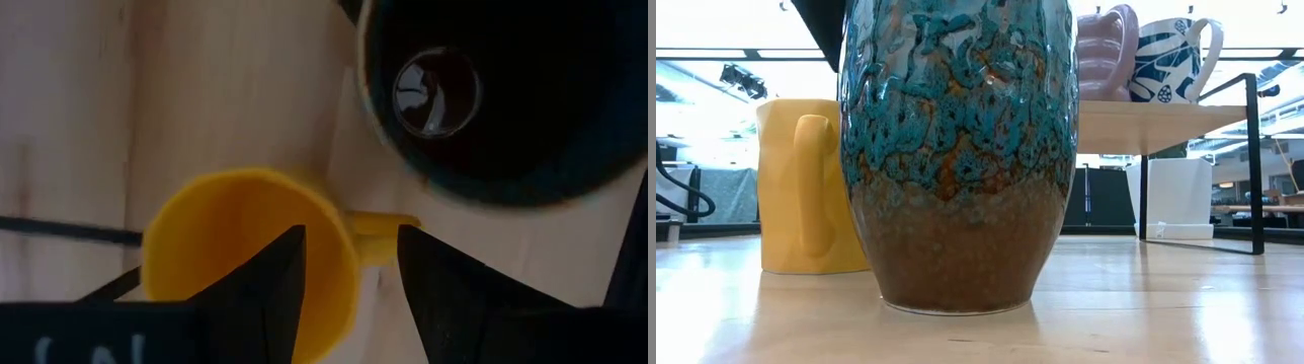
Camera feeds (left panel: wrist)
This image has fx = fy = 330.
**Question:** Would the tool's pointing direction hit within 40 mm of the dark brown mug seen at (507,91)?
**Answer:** No

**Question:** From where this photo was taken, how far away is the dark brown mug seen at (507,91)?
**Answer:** 172 mm

